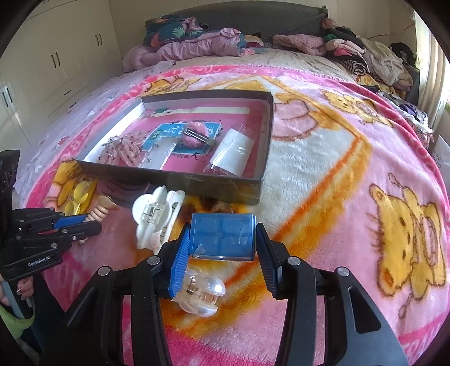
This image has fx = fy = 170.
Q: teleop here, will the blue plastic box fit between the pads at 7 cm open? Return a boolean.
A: true
